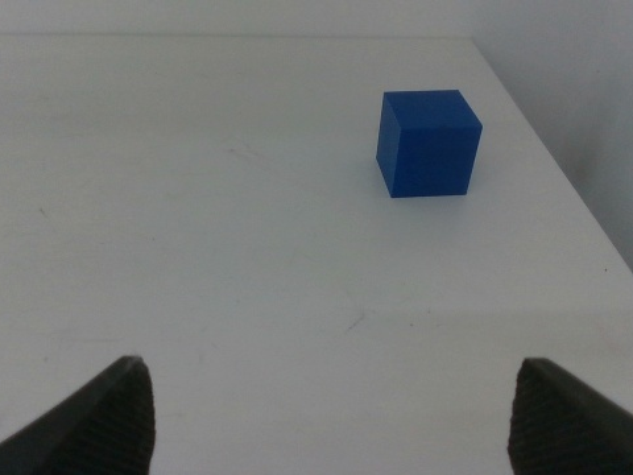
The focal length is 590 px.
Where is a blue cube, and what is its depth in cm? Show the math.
Pixel: (426, 141)
Edge pixels: (429, 91), (429, 195)
Size in the image = 195 - 91 = 104 px
Actual size ≈ 6.7 cm
Depth = focal length × actual size / size in the image = 590 × 6.7 / 104 = 38.0 cm
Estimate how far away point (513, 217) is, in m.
0.374
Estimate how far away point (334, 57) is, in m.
0.569
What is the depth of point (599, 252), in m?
0.348
